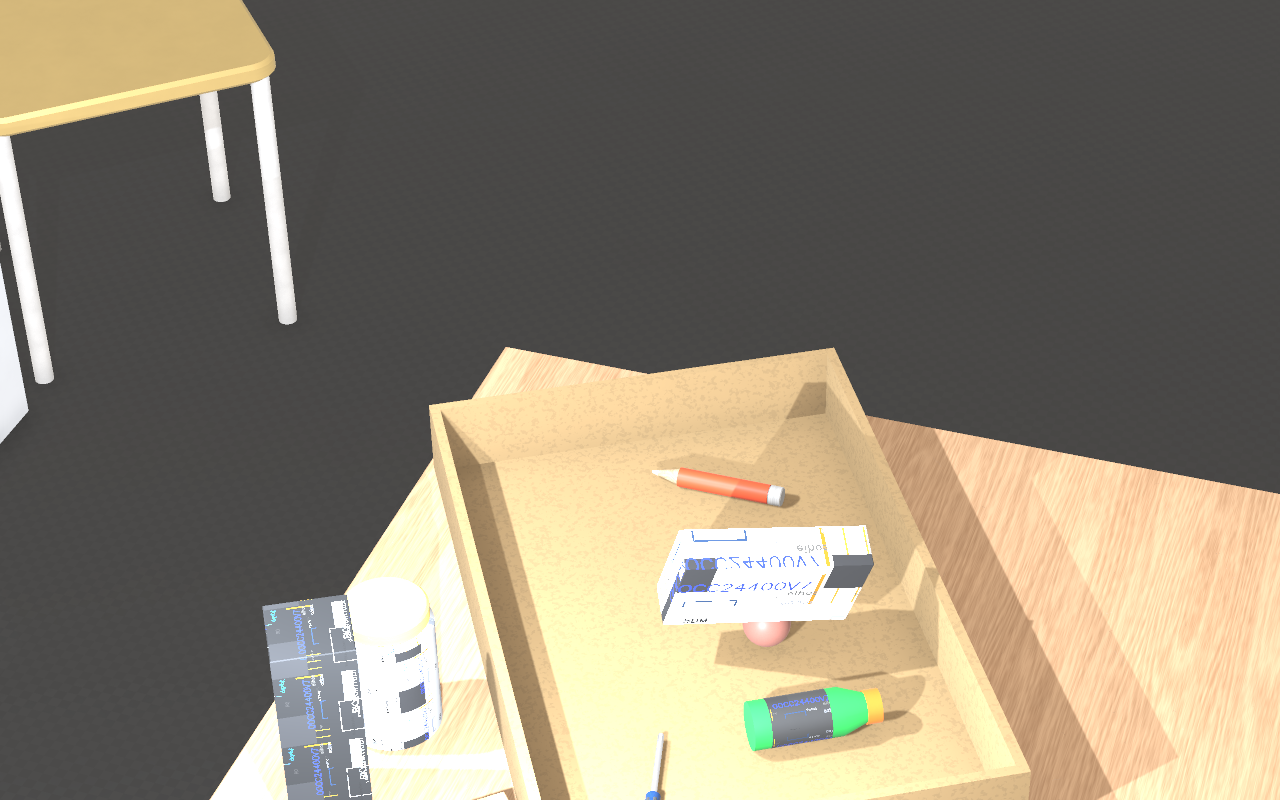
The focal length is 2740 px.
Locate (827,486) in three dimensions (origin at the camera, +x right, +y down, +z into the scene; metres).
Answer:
(0.179, 0.083, 2.620)

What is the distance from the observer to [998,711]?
2.264m

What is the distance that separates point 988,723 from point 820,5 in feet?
9.474

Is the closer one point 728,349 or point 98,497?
point 98,497

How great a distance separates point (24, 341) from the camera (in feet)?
13.761

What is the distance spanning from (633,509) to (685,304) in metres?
1.663

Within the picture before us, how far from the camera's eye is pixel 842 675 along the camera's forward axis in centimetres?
240.8

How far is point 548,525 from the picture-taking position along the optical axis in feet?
8.468

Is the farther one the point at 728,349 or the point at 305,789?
the point at 728,349

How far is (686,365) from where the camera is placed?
4.112 m

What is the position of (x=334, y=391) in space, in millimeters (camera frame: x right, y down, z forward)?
(-454, -13, 4076)

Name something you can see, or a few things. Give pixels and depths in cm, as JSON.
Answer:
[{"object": "jar", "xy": [396, 662], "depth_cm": 228.0}, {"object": "box", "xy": [764, 574], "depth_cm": 233.3}]

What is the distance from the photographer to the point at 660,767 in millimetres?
2321

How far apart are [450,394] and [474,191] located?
21.95 inches

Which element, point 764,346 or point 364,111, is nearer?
point 764,346

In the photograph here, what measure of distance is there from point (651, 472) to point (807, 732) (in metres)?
0.409

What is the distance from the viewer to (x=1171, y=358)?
4.102 metres

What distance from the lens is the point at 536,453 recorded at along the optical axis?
2.665 metres
